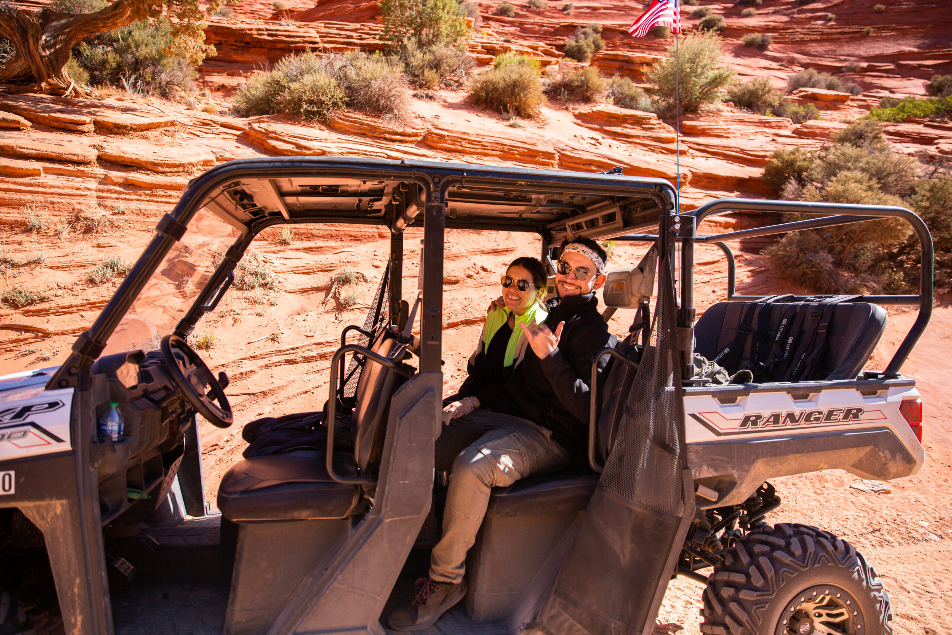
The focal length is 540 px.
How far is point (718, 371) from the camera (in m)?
2.498
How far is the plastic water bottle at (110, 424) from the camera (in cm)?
195.0
